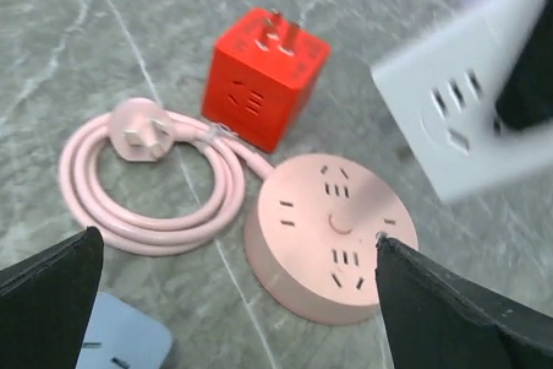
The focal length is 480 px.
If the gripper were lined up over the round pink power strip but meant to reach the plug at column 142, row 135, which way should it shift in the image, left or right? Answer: left
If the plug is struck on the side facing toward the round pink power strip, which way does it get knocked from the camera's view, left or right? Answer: left
